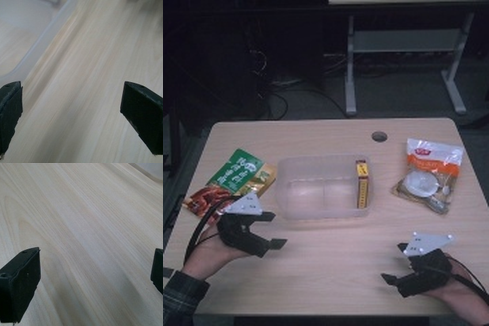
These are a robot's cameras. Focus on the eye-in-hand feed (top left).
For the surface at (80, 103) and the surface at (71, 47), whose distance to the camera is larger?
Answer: Of the surface at (80, 103) and the surface at (71, 47), the one sitting further away is the surface at (71, 47).
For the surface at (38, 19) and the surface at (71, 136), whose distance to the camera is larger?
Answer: Of the surface at (38, 19) and the surface at (71, 136), the one sitting further away is the surface at (38, 19).
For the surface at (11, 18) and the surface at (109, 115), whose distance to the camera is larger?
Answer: Of the surface at (11, 18) and the surface at (109, 115), the one sitting further away is the surface at (11, 18).
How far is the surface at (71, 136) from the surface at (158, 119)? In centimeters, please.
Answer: Between the surface at (71, 136) and the surface at (158, 119), the distance is 11.3 centimeters.
